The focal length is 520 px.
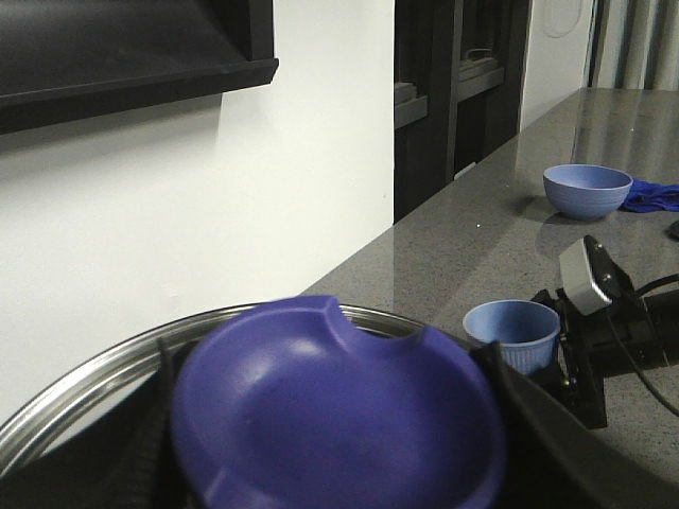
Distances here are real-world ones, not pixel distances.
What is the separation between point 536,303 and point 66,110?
16.51 inches

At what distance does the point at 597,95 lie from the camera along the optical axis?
2.04 meters

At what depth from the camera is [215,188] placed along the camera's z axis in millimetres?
555

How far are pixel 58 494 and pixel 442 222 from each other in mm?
906

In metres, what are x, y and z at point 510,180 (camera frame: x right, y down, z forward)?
(0.368, -0.113, 1.131)

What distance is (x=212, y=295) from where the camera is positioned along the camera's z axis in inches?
22.99

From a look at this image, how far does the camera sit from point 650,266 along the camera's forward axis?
0.76m

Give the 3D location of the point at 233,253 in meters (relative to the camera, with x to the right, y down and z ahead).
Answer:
(-0.122, 0.024, 0.600)

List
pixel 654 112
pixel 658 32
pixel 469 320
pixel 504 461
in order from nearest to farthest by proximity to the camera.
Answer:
pixel 504 461, pixel 469 320, pixel 654 112, pixel 658 32

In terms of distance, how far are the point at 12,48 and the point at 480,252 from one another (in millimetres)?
670

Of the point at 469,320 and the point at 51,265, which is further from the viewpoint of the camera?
the point at 469,320

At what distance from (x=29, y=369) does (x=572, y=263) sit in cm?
44.6

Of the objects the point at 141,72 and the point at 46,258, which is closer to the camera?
the point at 141,72

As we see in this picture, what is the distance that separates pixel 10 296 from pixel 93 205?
93 mm

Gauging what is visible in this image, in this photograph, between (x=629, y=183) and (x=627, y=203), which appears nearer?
(x=629, y=183)

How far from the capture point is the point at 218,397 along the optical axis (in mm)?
87

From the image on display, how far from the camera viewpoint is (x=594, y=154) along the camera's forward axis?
1.30 metres

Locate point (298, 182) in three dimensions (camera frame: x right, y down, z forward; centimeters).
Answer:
(-5.4, -6.5, 67.7)

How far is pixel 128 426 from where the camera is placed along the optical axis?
0.246 feet

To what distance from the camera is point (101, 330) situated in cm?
47.3

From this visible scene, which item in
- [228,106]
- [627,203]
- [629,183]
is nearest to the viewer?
[228,106]

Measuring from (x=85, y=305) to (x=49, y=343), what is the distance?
4.0 centimetres

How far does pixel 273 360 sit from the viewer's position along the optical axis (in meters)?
0.10
